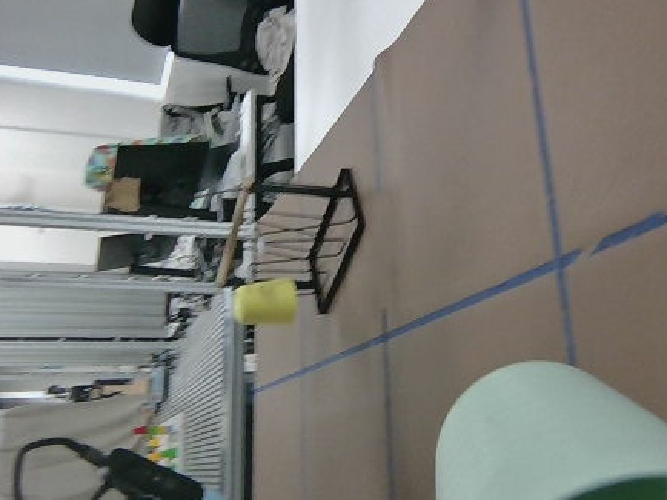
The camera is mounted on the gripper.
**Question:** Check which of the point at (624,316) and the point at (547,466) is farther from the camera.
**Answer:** The point at (624,316)

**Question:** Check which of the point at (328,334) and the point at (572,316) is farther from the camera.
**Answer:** The point at (328,334)

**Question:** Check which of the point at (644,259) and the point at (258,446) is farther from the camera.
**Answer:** The point at (258,446)

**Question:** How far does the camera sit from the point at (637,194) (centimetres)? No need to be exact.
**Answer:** Approximately 51 centimetres

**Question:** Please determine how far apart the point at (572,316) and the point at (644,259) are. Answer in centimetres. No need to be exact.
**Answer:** Approximately 10 centimetres

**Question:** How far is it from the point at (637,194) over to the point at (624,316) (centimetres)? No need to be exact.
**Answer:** Approximately 9 centimetres

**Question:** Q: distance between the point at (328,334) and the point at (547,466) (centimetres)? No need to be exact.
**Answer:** Approximately 107 centimetres

